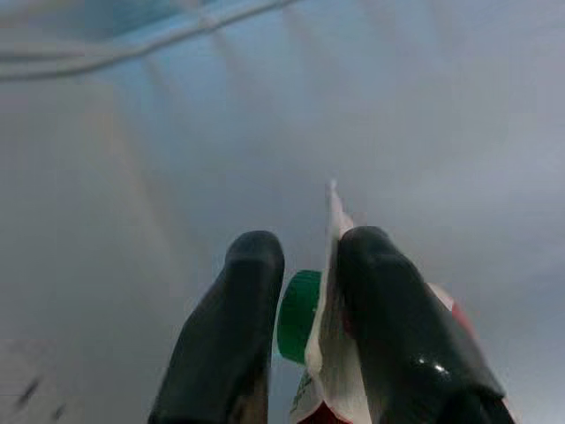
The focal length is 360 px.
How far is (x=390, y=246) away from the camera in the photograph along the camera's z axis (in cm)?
8.1

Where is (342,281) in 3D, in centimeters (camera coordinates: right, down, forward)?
(1.4, 1.6, 8.6)

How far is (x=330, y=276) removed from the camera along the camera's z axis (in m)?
0.087

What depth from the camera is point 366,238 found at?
84mm

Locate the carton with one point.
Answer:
(328, 353)

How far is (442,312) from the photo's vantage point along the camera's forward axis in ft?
0.209

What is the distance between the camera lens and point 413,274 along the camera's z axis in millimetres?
72

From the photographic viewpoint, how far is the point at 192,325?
0.212 ft

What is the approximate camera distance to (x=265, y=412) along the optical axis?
0.068m

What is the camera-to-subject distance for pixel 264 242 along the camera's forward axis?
0.083 m
